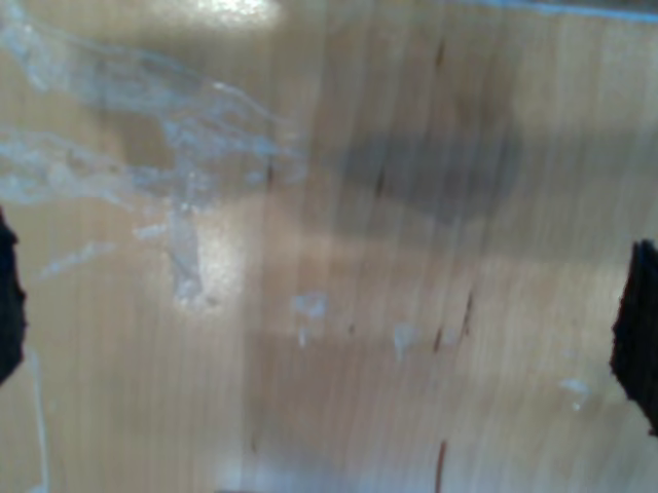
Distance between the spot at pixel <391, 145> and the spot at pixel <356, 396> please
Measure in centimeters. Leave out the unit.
5.6
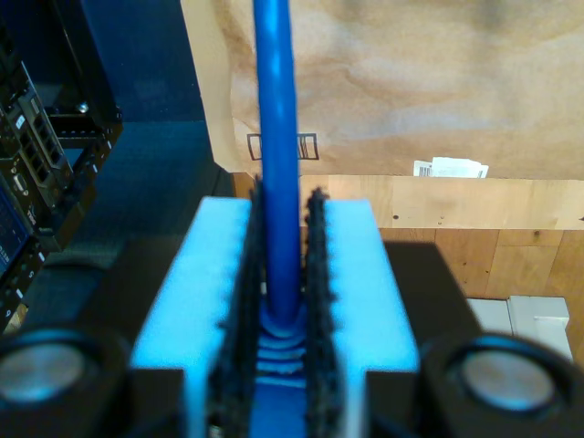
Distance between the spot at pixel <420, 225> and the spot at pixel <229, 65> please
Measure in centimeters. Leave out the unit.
38.3
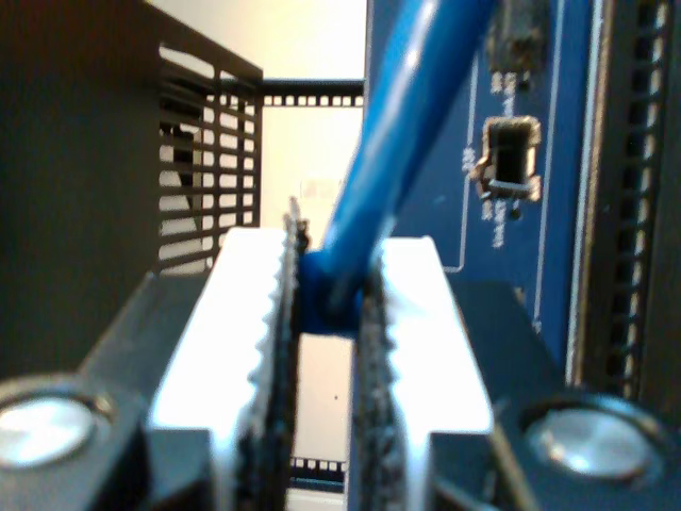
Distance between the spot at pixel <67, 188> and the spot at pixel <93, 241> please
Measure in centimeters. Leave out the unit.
3.5
